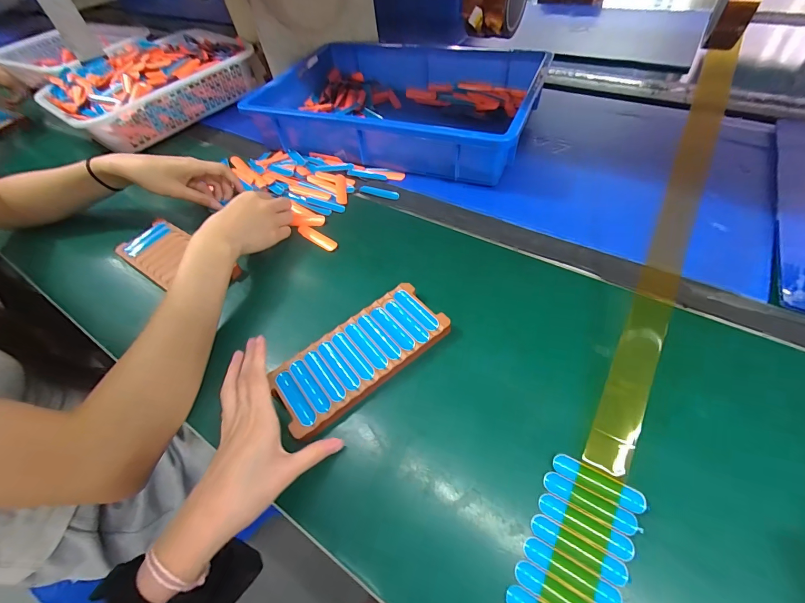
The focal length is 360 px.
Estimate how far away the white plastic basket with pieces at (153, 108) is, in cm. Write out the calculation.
Edge pixels: (34, 97), (253, 53)
True span ≈ 45.2 cm
Span in the image = √((253 − 34)² + (97 − 53)²) = 223 px
Distance = focal length × true span / span in the image = 360 × 45.2 / 223 = 73.0 cm
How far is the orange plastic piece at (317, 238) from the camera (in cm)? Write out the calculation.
Edge pixels: (298, 226), (336, 249)
True span ≈ 5.8 cm
Span in the image = √((336 − 298)² + (249 − 226)²) = 44 px
Distance = focal length × true span / span in the image = 360 × 5.8 / 44 = 47.5 cm
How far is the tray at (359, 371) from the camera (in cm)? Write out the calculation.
Edge pixels: (289, 430), (446, 315)
True span ≈ 19.0 cm
Span in the image = √((446 − 289)² + (430 − 315)²) = 195 px
Distance = focal length × true span / span in the image = 360 × 19.0 / 195 = 35.1 cm
